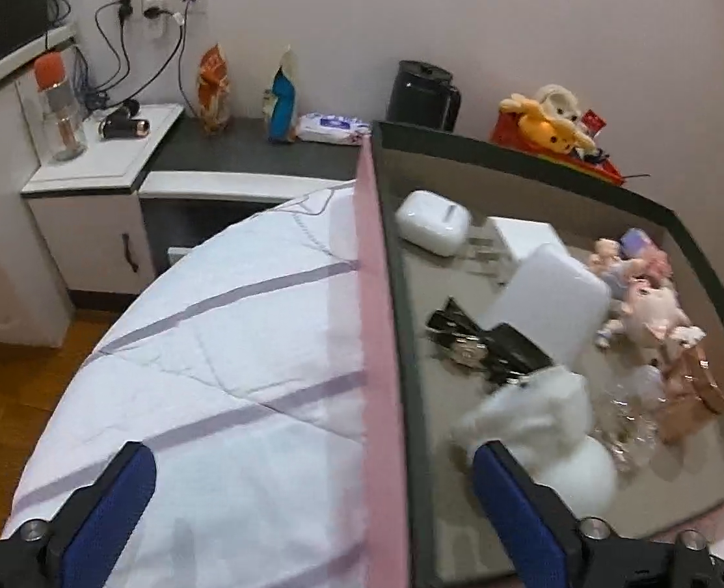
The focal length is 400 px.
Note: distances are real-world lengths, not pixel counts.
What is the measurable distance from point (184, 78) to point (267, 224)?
0.901 metres

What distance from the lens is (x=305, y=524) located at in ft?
0.417

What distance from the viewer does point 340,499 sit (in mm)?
136

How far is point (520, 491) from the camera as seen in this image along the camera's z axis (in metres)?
0.084

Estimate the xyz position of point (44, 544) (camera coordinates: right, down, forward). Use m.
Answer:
(-0.062, 0.049, 0.049)

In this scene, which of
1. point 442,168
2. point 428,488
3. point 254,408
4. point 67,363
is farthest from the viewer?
point 67,363

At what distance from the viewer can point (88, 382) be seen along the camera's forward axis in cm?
14.5

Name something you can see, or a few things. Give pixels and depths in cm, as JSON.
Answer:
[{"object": "white earbud case", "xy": [432, 223], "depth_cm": 22.2}]

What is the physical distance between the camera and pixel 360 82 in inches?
36.27

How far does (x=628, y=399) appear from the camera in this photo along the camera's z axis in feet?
0.616

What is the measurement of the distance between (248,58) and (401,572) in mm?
1042

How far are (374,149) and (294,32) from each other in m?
0.837

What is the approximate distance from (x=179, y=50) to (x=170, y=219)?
457 mm

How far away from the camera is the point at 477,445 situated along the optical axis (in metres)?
0.138

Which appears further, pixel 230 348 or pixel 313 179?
pixel 313 179

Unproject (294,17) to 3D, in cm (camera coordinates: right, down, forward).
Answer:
(-13.4, -66.0, 77.8)

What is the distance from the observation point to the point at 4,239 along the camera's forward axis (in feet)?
1.935

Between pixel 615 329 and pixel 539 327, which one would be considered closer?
pixel 539 327
